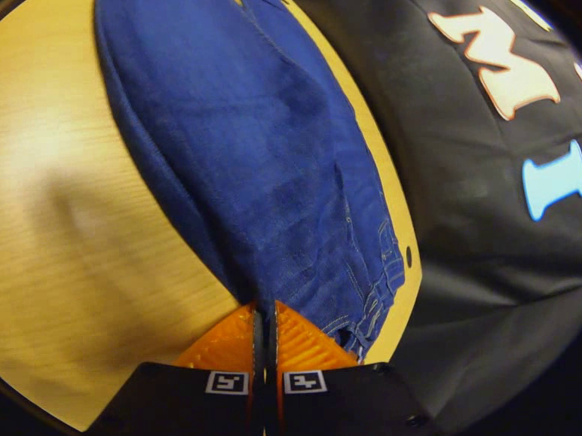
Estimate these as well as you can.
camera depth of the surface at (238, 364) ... 3.2 in
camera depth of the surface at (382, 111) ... 21.3 in
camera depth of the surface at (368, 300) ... 9.7 in
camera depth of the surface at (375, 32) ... 16.7 in
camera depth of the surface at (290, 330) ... 4.4 in
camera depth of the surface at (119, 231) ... 3.6 in
